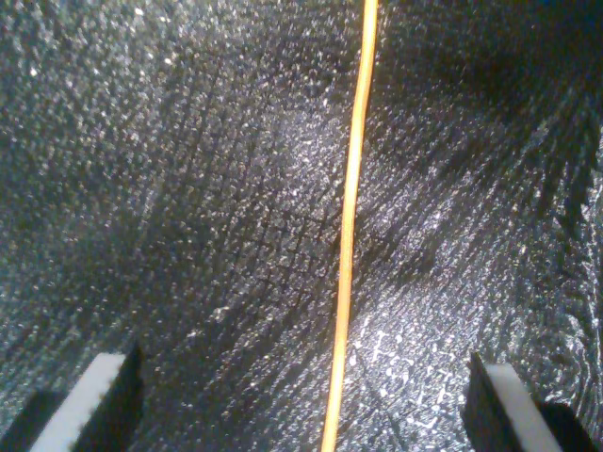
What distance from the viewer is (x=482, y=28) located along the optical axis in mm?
280

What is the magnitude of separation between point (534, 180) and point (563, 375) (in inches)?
3.87

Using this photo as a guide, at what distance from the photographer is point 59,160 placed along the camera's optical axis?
0.903 feet

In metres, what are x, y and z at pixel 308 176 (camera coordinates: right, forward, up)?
(0.000, 0.282, 0.023)

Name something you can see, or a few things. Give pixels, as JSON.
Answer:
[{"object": "cable", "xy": [349, 234]}]

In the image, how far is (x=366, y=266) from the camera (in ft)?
0.937

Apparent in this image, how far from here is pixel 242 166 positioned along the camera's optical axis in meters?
0.280

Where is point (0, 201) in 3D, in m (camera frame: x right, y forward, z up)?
(-0.147, 0.275, 0.010)

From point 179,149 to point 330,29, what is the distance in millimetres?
92

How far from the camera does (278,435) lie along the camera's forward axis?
0.952ft

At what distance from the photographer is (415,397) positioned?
0.288 metres

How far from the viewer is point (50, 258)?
0.279 m

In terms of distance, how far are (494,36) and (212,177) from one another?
153 mm

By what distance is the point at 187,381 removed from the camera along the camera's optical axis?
28.7cm

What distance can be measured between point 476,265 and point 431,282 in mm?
24
